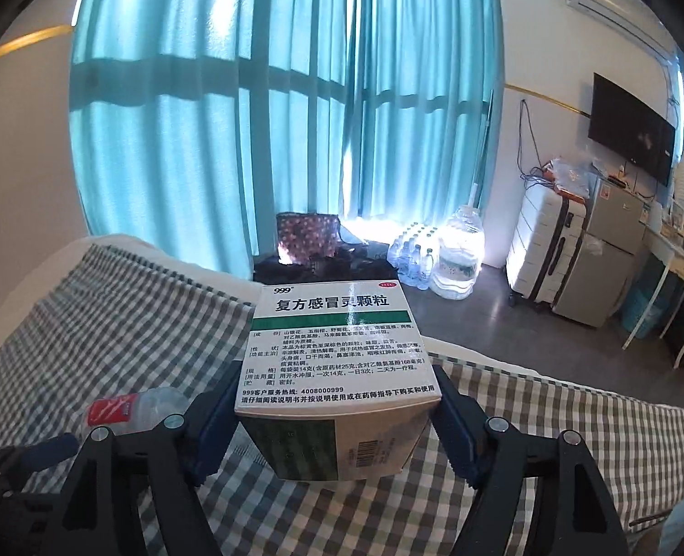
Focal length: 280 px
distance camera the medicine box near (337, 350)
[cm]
roughly 10.1 cm
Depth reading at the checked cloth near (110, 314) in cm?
roughly 26.4 cm
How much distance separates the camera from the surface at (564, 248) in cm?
roughly 102.1 cm
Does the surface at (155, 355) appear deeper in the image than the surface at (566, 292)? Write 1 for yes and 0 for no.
0
